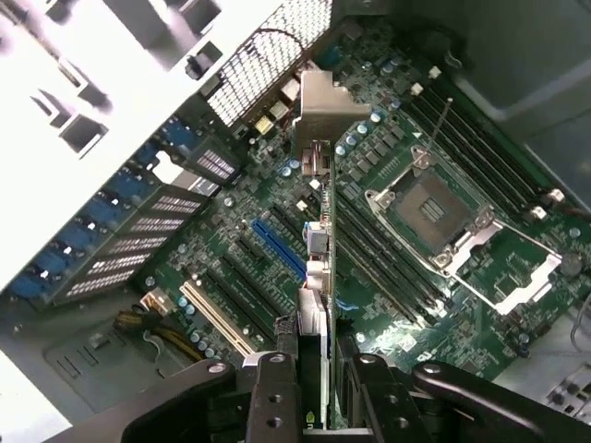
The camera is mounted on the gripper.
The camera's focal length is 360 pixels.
Which is the more faraway one, the gpu @ (319, 240) or the spot at pixel (476, 366)?
Answer: spot at pixel (476, 366)
What distance is there between the empty CPU socket @ (434, 208) and the gpu @ (319, 240) (meters)? Digits only.
Answer: 0.193
Looking at this photo, what's the depth of the spot at pixel (283, 51) (meters)? Digits only.
Answer: 0.252
What's the depth of the spot at pixel (275, 278) in this frame (meters)? Digits only.
Answer: 0.320
Could you work out the distance between the spot at pixel (198, 284) and the spot at pixel (515, 183) (meters)? Digits only.
Answer: 0.285
Estimate how far from the lens the empty CPU socket @ (434, 208) is. Give it in meters. Digits only.
Answer: 0.314
